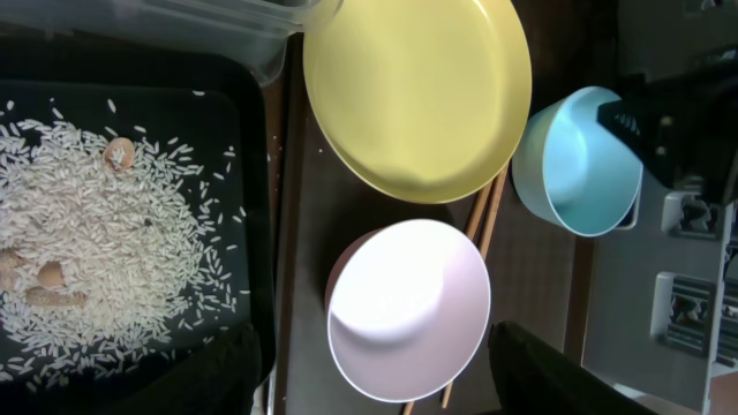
> Could you estimate how far the rice at pixel (104, 241) is from the camera? Answer in a sentence.
It's roughly 20.0 cm from the lens.
> How should the jaws travel relative to themselves to get to the black tray at pixel (235, 110)? Answer in a sentence.
Move 8.4 cm to the left, 2.5 cm up and 16.3 cm forward.
> Relative to my gripper, is the rice at pixel (104, 241) on the left or the right? Tell me briefly.
My answer: left.
